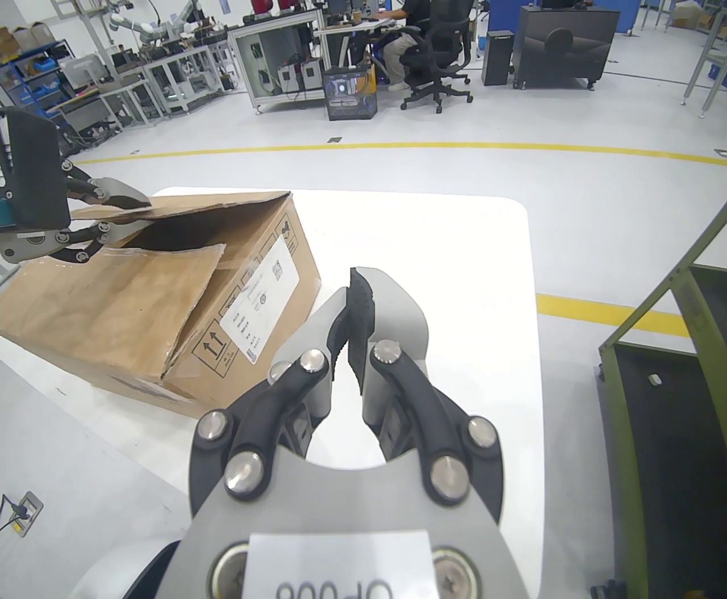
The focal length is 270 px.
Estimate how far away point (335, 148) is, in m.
2.222
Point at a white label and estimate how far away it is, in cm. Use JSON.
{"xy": [251, 319], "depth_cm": 27.7}
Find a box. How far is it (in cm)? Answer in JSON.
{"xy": [132, 321], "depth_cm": 21.9}
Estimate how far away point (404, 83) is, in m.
2.605
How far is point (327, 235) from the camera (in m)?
0.525
